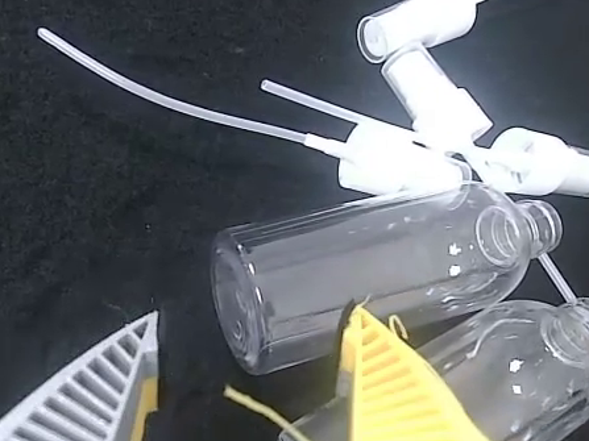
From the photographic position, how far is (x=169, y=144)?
0.676ft

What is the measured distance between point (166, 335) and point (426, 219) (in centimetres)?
8.8

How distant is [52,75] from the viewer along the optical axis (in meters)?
0.20

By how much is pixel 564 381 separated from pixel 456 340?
3.3 centimetres

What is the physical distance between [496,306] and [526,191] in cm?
5.5

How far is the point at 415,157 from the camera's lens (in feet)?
0.70

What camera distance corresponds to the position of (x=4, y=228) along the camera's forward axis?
179mm

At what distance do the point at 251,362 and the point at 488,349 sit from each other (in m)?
0.07

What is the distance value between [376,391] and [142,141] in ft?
0.42

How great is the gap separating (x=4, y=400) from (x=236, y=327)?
0.07m

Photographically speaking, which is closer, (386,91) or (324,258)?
(324,258)

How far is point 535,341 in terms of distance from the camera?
0.19 m

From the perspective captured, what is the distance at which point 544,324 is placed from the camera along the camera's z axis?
7.70 inches

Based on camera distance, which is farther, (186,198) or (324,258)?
(186,198)

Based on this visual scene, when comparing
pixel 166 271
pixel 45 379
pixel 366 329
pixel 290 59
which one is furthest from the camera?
pixel 290 59

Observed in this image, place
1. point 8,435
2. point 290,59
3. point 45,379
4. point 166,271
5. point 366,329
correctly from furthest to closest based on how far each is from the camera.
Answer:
point 290,59
point 166,271
point 45,379
point 366,329
point 8,435

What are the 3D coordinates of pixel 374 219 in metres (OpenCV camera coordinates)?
(0.024, 0.000, 0.183)

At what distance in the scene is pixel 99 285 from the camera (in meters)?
0.18

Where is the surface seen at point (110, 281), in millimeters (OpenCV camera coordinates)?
(-57, 19, 182)

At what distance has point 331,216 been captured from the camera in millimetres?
180

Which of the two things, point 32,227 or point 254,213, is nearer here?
point 32,227

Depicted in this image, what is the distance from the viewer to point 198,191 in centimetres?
20.2

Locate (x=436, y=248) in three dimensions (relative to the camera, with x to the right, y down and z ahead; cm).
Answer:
(4.3, 0.8, 18.7)
